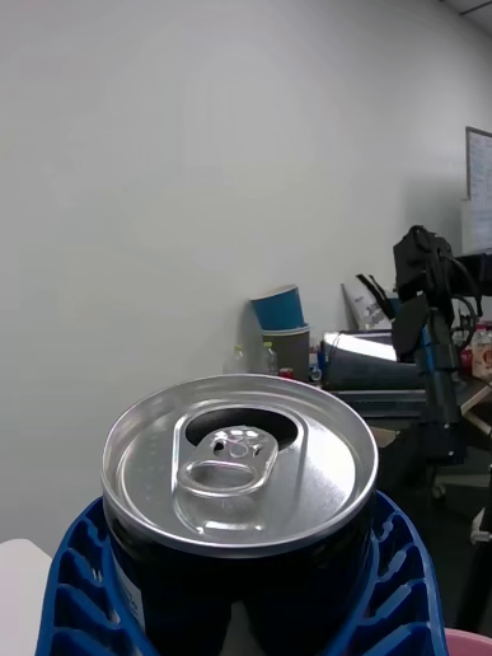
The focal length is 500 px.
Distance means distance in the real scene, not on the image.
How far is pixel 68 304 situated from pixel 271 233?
37.70 inches

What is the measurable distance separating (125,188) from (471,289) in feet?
4.113

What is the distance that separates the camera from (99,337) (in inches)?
59.50

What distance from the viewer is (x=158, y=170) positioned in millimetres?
1656

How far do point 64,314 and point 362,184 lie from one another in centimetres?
178.5

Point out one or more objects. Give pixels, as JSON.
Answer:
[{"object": "can", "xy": [242, 477]}]

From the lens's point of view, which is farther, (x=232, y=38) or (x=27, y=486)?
(x=232, y=38)

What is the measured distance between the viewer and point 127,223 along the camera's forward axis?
5.171 ft

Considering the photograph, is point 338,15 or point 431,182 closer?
point 338,15

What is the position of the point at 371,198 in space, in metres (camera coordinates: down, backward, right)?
(-0.692, -2.678, 0.673)

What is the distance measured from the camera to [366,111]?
8.591 feet

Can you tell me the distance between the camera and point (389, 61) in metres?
2.799

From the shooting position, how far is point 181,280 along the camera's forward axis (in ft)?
5.705

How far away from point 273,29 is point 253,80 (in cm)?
29.1

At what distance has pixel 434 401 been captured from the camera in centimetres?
52.5

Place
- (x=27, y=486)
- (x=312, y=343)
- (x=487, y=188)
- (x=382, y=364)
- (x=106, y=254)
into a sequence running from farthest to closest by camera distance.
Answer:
(x=487, y=188)
(x=312, y=343)
(x=382, y=364)
(x=106, y=254)
(x=27, y=486)

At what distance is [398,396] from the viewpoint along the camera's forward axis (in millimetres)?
1730

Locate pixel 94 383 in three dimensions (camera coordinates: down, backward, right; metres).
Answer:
(0.167, -1.501, -0.457)
